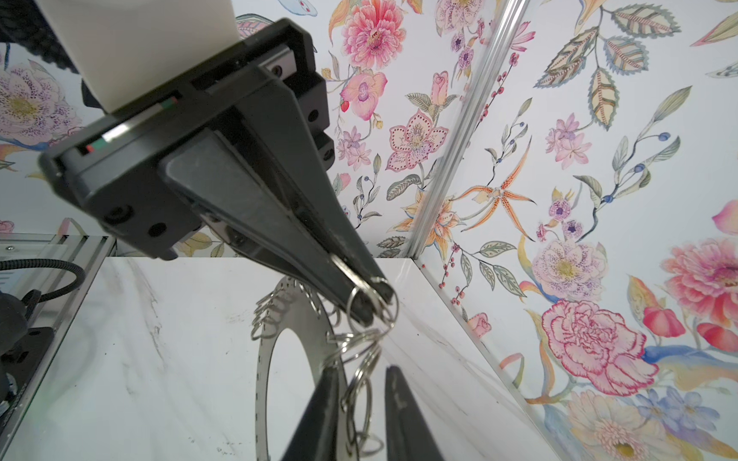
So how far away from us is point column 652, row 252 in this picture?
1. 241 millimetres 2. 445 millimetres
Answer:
2
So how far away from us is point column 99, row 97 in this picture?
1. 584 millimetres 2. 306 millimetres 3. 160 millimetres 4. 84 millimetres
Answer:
4
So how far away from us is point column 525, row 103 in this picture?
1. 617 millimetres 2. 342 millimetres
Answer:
1
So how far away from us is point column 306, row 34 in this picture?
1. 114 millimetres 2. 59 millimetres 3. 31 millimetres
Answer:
1
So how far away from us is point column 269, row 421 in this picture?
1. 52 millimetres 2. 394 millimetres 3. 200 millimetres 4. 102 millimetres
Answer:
2
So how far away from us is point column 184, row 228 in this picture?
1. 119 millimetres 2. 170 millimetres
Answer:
1
